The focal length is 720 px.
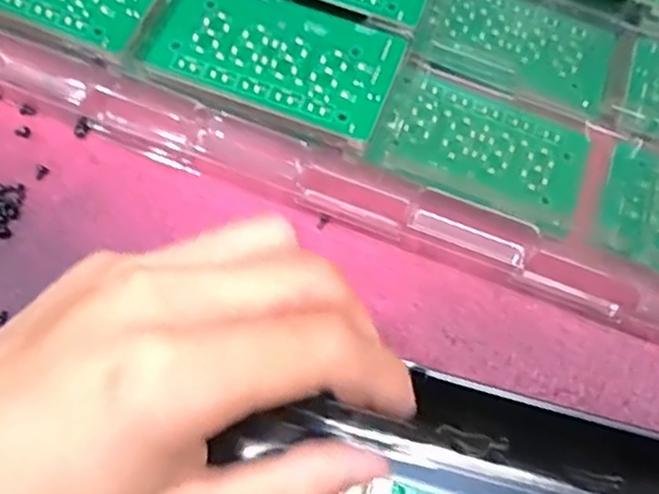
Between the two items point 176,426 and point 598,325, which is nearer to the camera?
point 176,426

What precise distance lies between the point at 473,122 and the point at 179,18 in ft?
0.474

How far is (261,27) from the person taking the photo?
1.089 feet

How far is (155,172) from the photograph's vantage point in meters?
0.320

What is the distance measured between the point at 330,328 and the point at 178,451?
4.6 centimetres

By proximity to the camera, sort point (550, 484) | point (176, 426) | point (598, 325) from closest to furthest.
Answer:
1. point (176, 426)
2. point (550, 484)
3. point (598, 325)

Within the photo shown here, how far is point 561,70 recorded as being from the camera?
35.9cm

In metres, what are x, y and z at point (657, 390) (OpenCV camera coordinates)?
(0.137, 0.060, 0.305)

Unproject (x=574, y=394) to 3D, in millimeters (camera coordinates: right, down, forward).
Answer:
(101, 61, 301)

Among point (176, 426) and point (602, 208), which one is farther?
point (602, 208)

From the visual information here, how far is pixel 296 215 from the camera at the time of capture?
0.322 metres

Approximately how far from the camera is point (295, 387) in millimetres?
174

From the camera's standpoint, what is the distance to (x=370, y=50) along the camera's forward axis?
329 mm

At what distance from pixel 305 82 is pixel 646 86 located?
171 mm

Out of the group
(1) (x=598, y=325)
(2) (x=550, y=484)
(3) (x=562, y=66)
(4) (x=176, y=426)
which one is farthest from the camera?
(3) (x=562, y=66)

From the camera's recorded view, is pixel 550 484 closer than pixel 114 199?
Yes

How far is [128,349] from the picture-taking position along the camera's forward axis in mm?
159

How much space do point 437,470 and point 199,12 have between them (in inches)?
8.90

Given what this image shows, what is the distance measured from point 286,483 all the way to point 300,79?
19.0cm

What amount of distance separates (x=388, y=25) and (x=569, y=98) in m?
0.095

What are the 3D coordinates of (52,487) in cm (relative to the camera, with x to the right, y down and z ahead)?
(-6.2, 5.4, 16.1)

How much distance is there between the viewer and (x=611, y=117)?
0.349 m

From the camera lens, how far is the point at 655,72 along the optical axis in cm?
36.3
